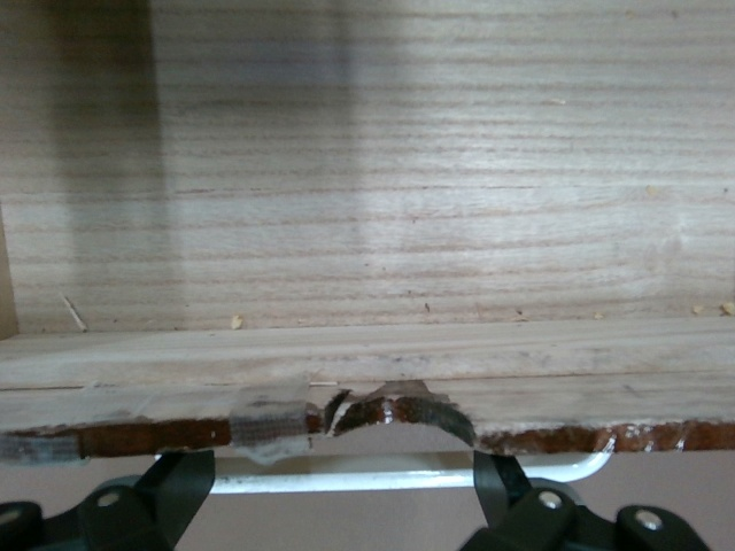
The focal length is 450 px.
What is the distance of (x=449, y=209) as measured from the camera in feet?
0.671

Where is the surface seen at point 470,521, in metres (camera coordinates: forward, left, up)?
(0.317, -0.071, -0.173)

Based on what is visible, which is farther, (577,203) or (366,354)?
(577,203)

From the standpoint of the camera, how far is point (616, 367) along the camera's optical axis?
0.468 feet

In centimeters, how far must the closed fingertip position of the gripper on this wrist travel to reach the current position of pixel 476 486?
4.9

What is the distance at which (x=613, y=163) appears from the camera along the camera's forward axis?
20.5 cm

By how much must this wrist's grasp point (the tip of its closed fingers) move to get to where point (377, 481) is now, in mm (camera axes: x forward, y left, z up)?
(22, -13, -22)

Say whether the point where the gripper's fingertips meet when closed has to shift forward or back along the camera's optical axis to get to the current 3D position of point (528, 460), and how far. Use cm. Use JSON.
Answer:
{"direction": "forward", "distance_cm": 3.3}

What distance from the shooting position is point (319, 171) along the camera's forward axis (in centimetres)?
19.9

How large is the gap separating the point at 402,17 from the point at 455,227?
0.308 ft

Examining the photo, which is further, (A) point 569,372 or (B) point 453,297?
(B) point 453,297

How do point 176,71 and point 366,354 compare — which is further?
point 176,71

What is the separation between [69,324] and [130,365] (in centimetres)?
8.2

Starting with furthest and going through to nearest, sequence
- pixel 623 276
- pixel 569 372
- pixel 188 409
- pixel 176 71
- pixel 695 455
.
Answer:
pixel 695 455, pixel 623 276, pixel 176 71, pixel 569 372, pixel 188 409

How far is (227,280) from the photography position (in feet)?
0.673

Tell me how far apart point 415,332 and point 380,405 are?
8.2 centimetres

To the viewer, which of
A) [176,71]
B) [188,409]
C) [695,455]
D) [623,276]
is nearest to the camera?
[188,409]

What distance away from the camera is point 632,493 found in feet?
1.064

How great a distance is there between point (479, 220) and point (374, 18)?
99 millimetres

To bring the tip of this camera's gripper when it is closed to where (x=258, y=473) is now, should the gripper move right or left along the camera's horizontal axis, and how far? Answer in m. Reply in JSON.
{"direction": "left", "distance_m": 0.035}

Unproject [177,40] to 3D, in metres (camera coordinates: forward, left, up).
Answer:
(0.189, 0.083, 0.103)

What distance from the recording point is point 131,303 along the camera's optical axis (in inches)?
8.08

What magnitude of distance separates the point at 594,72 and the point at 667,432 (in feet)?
0.530

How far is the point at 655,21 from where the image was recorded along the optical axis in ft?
0.644

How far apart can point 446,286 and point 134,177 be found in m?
0.149

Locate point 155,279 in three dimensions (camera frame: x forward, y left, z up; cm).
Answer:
(20.4, 9.9, 0.0)

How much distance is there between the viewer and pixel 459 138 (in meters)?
0.200
